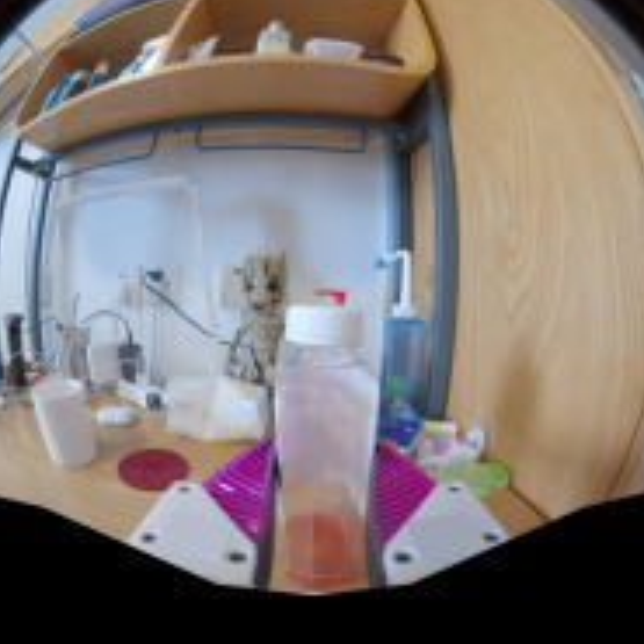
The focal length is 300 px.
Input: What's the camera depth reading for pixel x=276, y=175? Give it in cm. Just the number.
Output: 55.3
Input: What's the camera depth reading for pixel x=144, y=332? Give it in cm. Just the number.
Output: 54.5
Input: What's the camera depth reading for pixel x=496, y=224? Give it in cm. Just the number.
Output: 30.2
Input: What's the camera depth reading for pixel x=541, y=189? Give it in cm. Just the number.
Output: 21.6
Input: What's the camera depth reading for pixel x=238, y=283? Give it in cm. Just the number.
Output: 51.9
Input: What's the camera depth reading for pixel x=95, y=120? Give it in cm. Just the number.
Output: 32.0
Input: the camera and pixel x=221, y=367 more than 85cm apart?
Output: Nope.
